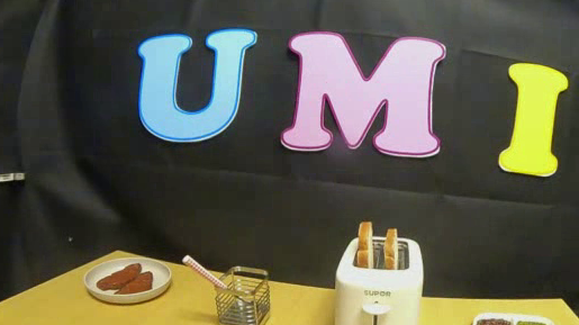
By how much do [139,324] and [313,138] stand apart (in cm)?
54.7

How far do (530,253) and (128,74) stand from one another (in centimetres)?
113.0

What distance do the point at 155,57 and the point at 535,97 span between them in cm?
92.4

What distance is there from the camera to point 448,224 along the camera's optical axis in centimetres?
73.0

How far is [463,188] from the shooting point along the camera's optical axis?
0.722 meters

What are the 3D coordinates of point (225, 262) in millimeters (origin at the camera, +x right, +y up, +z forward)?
(-164, -272, 862)

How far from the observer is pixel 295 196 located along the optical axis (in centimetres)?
80.4

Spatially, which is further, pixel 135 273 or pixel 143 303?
pixel 135 273

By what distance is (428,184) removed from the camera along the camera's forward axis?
739 millimetres

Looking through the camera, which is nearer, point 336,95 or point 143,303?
point 143,303

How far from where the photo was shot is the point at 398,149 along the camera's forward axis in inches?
29.54

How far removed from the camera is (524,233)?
692 millimetres

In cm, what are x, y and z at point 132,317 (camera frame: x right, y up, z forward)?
(-30.7, -30.7, 57.9)

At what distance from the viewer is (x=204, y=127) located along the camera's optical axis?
0.850m

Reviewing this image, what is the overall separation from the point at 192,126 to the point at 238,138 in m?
0.125

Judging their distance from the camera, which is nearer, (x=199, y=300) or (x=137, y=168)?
(x=199, y=300)

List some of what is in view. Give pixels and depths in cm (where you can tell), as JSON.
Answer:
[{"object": "wire basket", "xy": [243, 301]}, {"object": "white toaster", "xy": [378, 300], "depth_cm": 42.9}]

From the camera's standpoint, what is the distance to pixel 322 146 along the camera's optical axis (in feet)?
2.584
